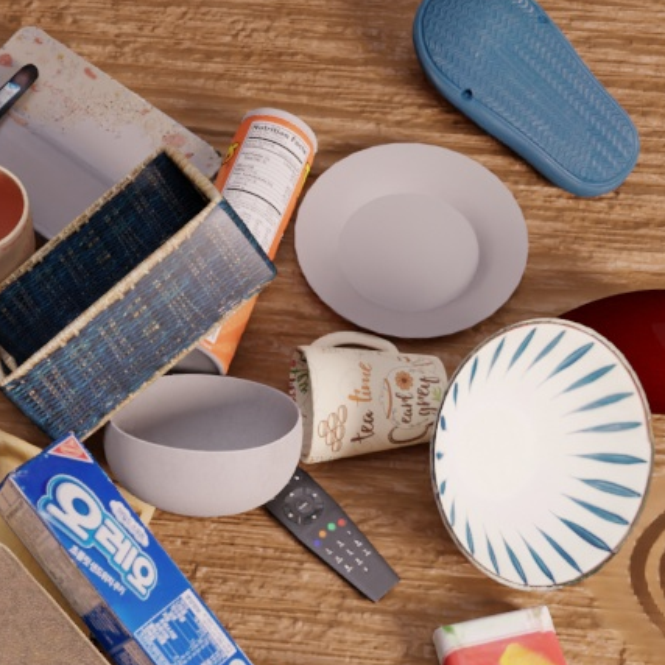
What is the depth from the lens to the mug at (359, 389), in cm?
100.6
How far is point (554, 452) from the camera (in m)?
0.92
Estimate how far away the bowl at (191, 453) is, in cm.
96.2
